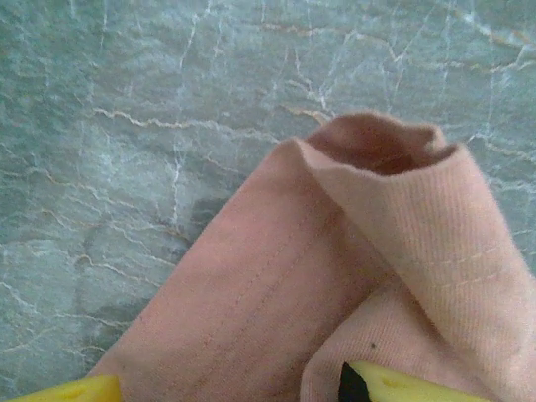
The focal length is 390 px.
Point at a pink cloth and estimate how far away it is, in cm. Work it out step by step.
Location: (364, 247)
Endpoints: (98, 362), (515, 246)
Size in pixels = √((515 - 98)² + (362 - 246)²) = 433 px
Physical size ≈ 10.4 cm
Depth = focal length · physical size / size in pixels = 390 · 10.4 / 433 = 9.4 cm
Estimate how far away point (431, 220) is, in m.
0.081
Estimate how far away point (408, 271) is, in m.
0.089
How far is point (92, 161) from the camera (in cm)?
10.9
